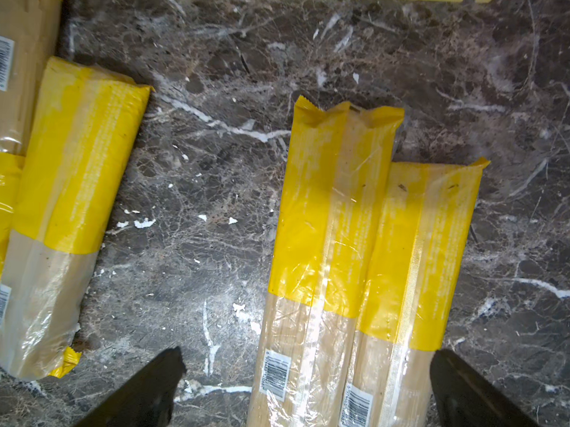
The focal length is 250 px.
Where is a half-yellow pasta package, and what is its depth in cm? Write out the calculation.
Pixel: (91, 101)
Edge pixels: (17, 377), (100, 69)
Apparent span = √((100 - 17)² + (377 - 69)²) = 319 px
Actual span ≈ 25.8 cm
Distance = focal length · actual span / apparent span = 250 · 25.8 / 319 = 20.2 cm
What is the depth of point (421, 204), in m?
0.20
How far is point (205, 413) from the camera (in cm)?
25.3
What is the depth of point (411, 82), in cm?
21.8
